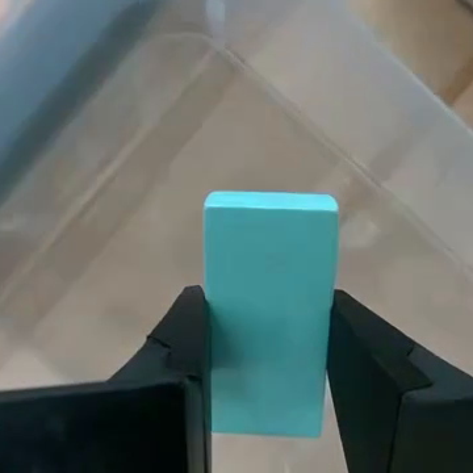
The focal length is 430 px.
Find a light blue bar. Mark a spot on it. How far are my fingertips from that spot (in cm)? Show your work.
Where the fingertips would meet: pixel (286, 315), depth ≈ 11.0 cm
Light blue bar: pixel (268, 229), depth ≈ 9.1 cm
Forward = object depth − fingertip depth = 9.1 − 11.0 = -1.9 cm
Right of the fingertips ≈ -0.6 cm
Down from the fingertips ≈ -2.1 cm
Total distance = √(forward² + right² + down²) = √((-1.9)² + (-0.6)² + (-2.1)²) = 2.9 cm
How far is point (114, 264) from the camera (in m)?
0.14
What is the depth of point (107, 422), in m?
0.04
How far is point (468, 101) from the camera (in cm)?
14.0
